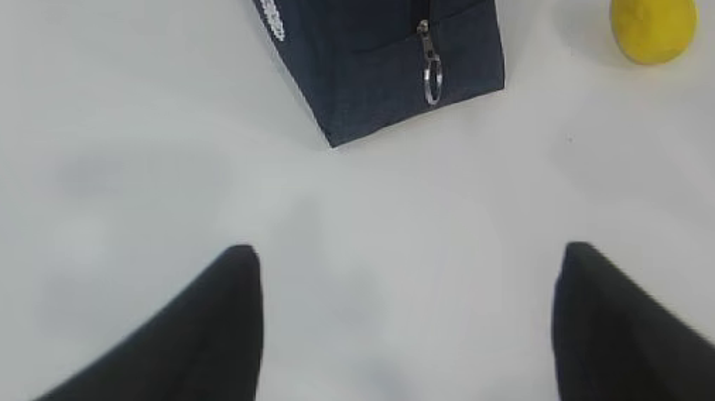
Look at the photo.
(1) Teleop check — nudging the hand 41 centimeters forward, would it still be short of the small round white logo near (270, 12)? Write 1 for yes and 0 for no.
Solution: 0
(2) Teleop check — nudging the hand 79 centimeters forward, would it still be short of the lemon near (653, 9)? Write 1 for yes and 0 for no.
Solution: 0
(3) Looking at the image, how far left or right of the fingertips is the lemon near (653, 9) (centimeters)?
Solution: Probably 15.4 centimeters right.
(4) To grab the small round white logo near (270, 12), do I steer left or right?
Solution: Left for the small round white logo near (270, 12).
